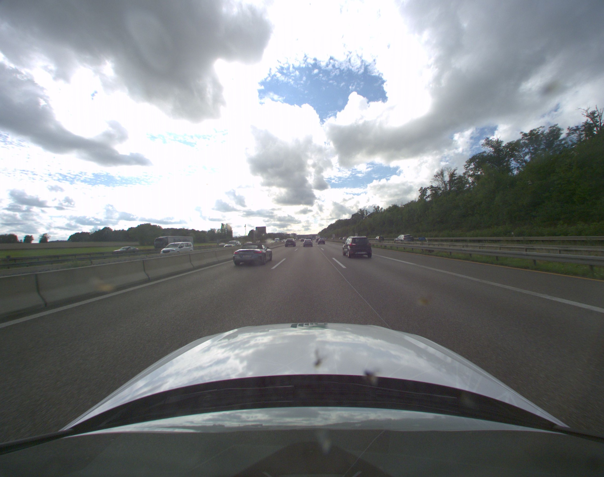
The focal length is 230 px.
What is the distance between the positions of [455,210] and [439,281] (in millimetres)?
40800

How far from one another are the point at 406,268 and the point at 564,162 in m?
28.2

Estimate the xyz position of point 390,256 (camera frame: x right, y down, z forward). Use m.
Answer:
(6.38, 1.45, 17.17)

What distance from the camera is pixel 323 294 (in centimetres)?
610

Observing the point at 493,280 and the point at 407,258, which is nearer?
the point at 493,280

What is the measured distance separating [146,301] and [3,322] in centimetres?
234

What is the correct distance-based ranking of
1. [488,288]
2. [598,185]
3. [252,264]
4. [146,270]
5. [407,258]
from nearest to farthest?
[488,288]
[146,270]
[252,264]
[407,258]
[598,185]

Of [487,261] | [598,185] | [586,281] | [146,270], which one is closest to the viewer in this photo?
[586,281]

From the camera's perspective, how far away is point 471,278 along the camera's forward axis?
7784mm

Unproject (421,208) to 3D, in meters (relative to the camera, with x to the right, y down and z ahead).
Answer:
(27.69, -6.76, 54.18)

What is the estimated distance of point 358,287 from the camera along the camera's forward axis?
6931mm

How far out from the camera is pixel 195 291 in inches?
270

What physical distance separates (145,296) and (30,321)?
2130mm

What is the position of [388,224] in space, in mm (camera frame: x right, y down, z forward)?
(28546, -4250, 78537)

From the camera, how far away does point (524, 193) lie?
27.8 metres

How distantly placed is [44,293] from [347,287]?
7.89 metres

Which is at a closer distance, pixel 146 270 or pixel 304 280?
pixel 304 280

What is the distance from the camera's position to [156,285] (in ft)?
26.6

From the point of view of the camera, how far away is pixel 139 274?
8800mm

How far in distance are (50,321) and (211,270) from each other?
7.17 m

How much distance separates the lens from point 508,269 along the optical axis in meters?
9.77

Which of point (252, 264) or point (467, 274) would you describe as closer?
point (467, 274)

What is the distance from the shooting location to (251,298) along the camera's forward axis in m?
5.79
